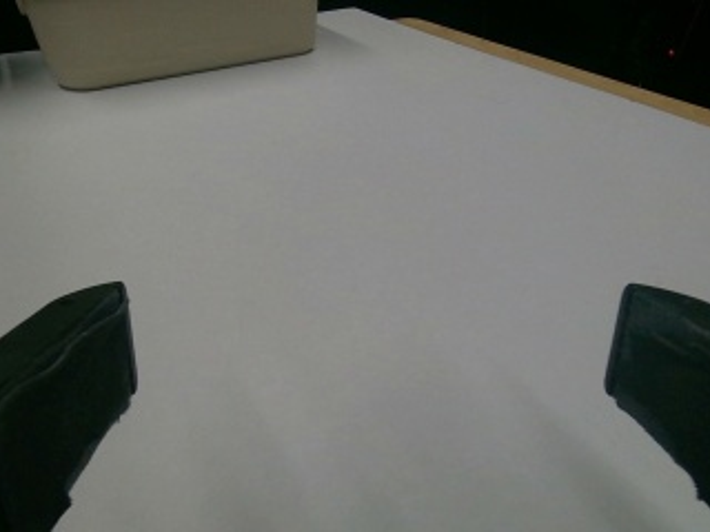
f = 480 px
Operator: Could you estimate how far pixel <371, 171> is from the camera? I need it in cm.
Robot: Approx. 29.6 centimetres.
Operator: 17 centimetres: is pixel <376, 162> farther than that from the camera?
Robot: Yes.
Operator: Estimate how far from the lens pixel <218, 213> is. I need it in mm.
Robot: Approx. 254 millimetres.
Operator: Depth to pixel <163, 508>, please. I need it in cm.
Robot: Approx. 13.6 centimetres.
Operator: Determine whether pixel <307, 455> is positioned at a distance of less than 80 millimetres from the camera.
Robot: No.
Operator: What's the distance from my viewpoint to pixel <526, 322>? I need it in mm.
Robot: Approx. 202 millimetres.
